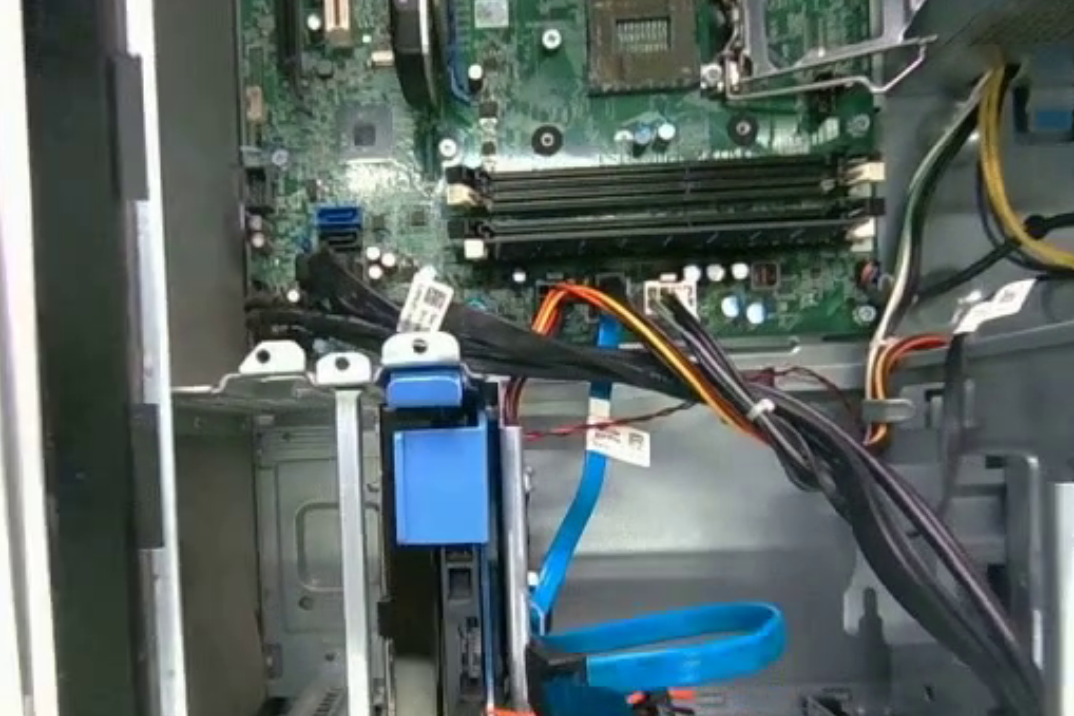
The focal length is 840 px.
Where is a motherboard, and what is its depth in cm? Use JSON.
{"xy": [507, 117], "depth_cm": 32.7}
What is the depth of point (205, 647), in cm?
25.8
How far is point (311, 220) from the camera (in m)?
0.332
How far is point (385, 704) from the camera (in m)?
0.198
